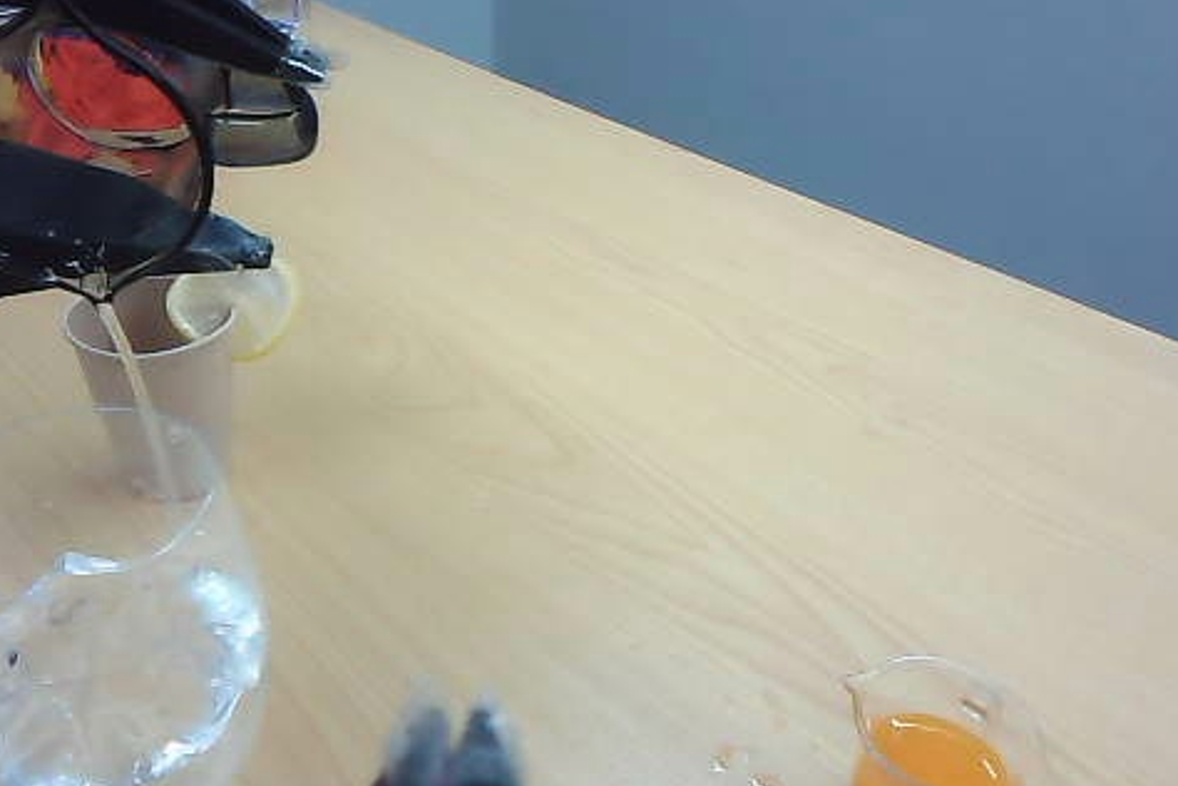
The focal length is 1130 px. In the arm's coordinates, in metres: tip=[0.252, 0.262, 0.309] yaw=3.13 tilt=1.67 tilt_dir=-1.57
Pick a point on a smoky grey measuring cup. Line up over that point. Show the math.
Smoky grey measuring cup: pixel (65, 157)
Spot straight below the gripper: below the picture
Gap right in the picture ~ -0.104 m
Gap up in the picture ~ 0.166 m
Picture right, in the arm's axes = (cos(yaw), sin(yaw)) = (cos(3.13), sin(3.13)) = (-1.000, 0.012)
Picture up, in the arm's axes = (-sin(yaw), cos(yaw)) = (-0.012, -1.000)
Move = gap right * picture right + gap up * picture up = -0.104 * (-1.000, 0.012) + 0.166 * (-0.012, -1.000) = (0.102, -0.167) m
Target = tip + move = (0.252, 0.262) + (0.102, -0.167) = (0.354, 0.095) m
Length of the move = sqrt(0.102**2 + (-0.167)**2) = 0.196 m
Lined up before the move (within 0.02 m)? 0.196 >= 0.02, so no
